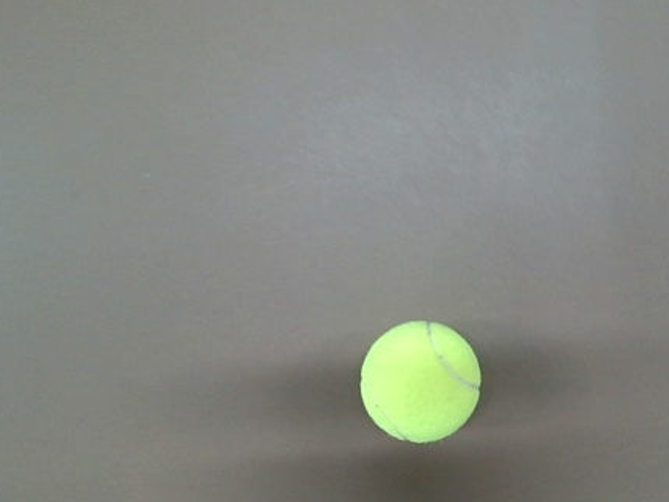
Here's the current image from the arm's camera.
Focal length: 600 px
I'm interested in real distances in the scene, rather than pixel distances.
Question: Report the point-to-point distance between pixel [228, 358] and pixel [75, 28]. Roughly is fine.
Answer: Around 22 cm.

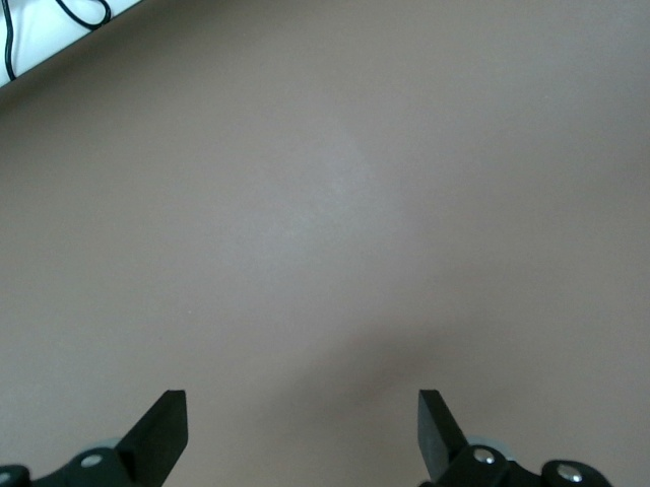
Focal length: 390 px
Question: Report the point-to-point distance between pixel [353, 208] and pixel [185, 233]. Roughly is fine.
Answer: Around 20 cm.

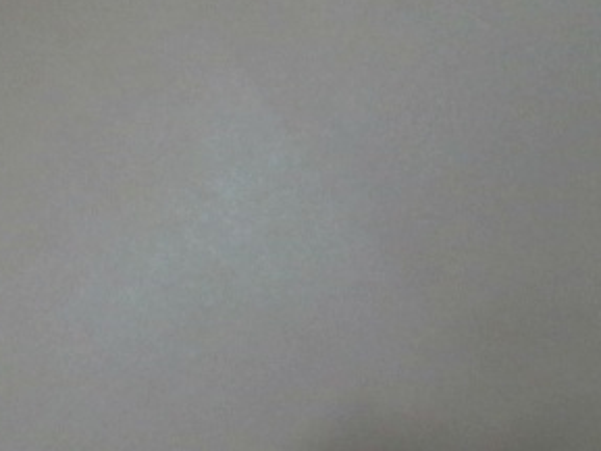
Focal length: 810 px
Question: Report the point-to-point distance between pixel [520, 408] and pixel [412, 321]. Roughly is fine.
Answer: Around 7 cm.

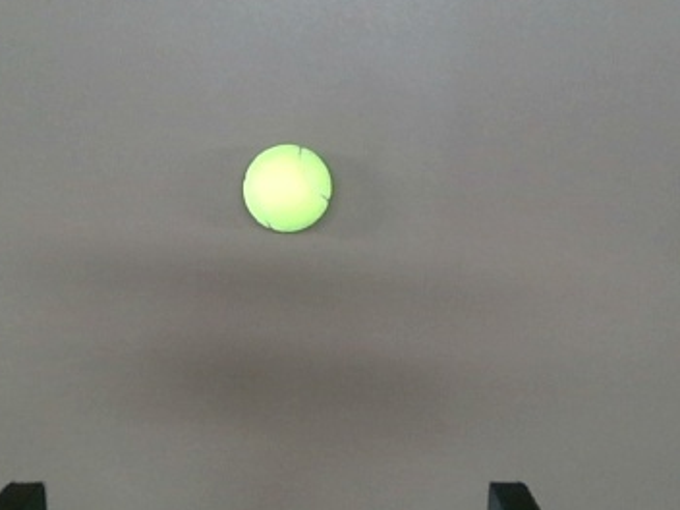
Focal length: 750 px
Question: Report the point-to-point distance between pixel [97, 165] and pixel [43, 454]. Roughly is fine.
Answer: Around 26 cm.

